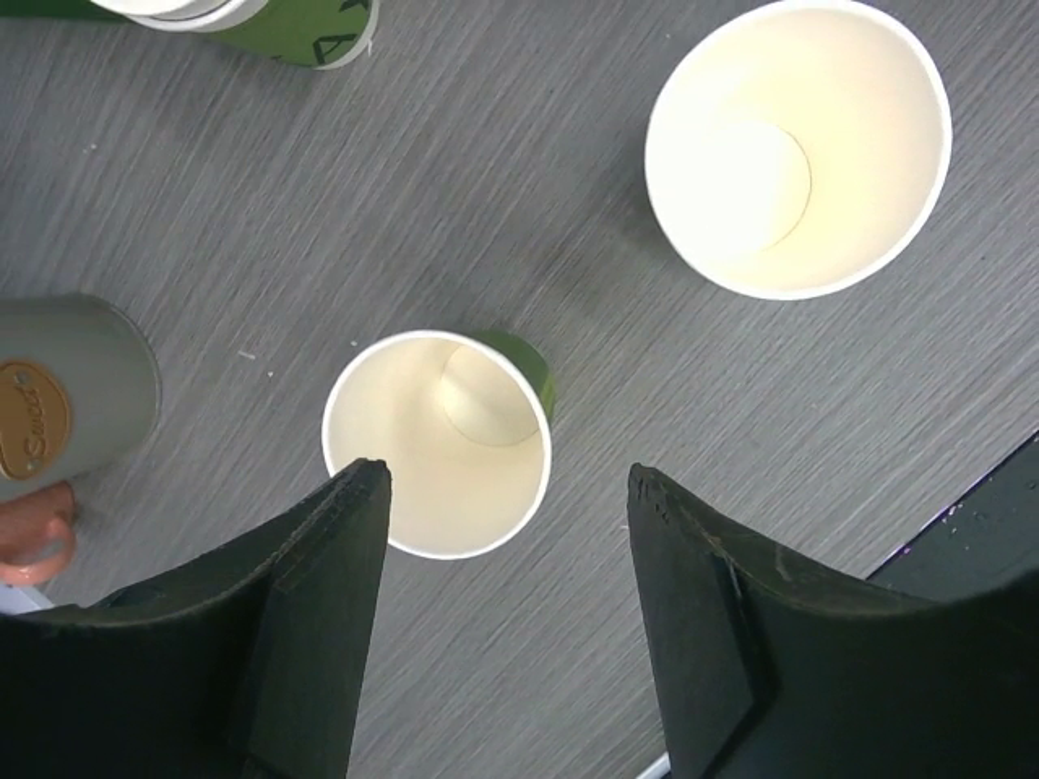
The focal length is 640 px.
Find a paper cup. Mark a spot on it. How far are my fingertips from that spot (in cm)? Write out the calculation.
Where the fingertips would meet: pixel (506, 471), depth ≈ 14.9 cm
Paper cup: pixel (799, 142), depth ≈ 28.1 cm
Ahead = object depth − fingertip depth = 28.1 − 14.9 = 13.2 cm
Right of the fingertips ≈ 12.7 cm
Down from the fingertips ≈ -13.0 cm
Straight-line distance = √(ahead² + right² + down²) = √(13.2² + 12.7² + (-13.0)²) = 22.5 cm
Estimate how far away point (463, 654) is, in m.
0.38
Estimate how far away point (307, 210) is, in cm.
34.0
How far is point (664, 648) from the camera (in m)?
0.11
